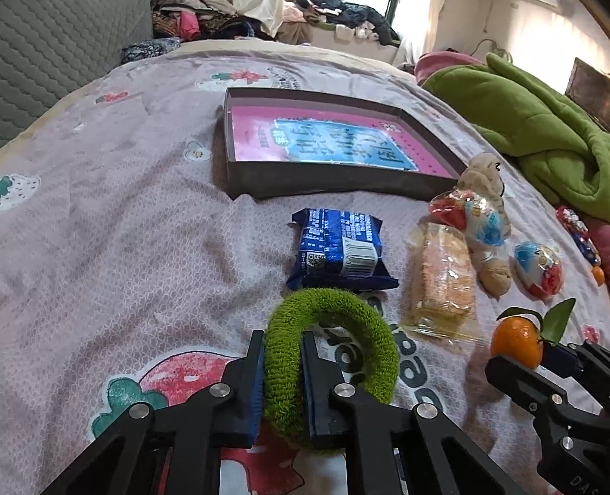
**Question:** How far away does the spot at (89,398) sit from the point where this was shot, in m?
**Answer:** 0.080 meters

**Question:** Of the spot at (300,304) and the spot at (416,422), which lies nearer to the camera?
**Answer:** The spot at (416,422)

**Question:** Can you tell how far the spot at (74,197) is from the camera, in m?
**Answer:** 0.169 meters

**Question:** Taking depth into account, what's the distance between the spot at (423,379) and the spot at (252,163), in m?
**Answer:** 0.189 meters

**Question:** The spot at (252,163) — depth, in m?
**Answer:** 0.198 meters

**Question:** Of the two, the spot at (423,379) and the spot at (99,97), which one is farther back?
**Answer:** The spot at (99,97)

